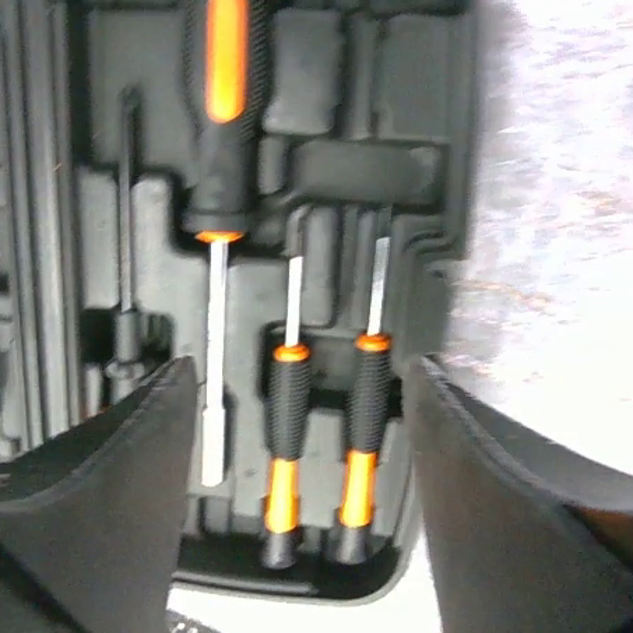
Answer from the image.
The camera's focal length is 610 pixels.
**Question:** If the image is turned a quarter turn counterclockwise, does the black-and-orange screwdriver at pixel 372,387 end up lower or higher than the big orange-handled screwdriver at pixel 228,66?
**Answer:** Higher.

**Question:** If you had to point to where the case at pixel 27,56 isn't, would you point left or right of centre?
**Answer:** Right.

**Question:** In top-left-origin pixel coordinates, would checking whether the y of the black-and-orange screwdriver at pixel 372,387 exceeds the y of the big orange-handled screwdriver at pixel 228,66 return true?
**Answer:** Yes.

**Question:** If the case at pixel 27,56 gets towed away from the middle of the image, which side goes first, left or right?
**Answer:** Left.

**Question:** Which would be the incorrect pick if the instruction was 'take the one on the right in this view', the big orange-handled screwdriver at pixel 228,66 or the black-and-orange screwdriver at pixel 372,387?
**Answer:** The big orange-handled screwdriver.

